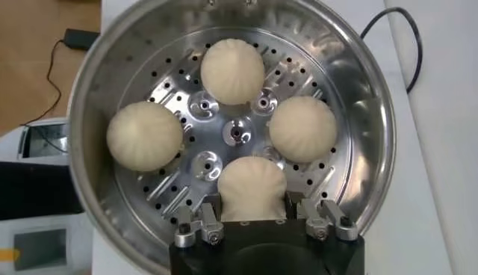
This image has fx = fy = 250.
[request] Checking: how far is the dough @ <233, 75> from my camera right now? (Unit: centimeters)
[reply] 25.4 cm.
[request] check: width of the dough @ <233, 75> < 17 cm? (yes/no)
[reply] Yes.
